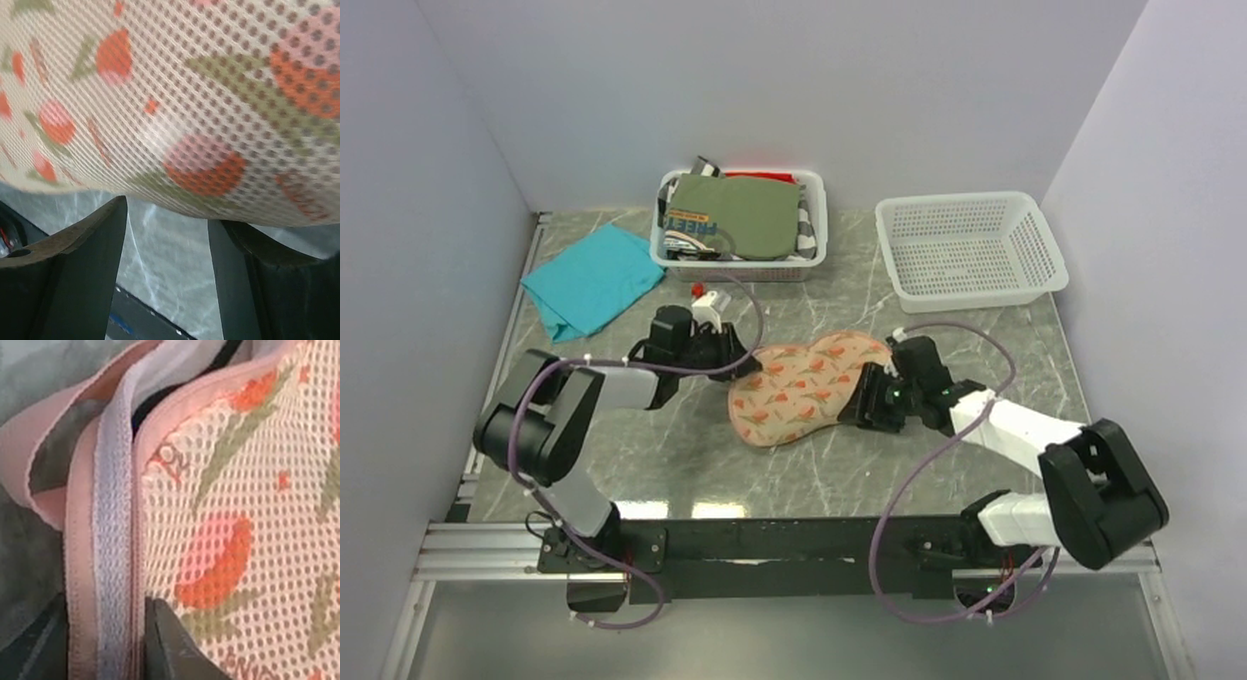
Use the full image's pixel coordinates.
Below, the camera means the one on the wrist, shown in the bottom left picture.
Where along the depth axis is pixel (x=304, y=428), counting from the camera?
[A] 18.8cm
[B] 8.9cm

[A] 18.8cm

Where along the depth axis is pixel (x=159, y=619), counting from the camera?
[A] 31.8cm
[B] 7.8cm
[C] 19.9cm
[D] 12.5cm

[D] 12.5cm

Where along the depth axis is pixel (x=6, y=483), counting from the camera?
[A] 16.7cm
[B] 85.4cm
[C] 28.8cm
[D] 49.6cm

[A] 16.7cm

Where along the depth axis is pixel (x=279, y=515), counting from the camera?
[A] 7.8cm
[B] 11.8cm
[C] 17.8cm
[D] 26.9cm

[C] 17.8cm

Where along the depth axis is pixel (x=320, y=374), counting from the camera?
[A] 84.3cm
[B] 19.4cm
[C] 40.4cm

[B] 19.4cm

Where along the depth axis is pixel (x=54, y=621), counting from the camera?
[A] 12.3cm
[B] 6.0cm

[A] 12.3cm

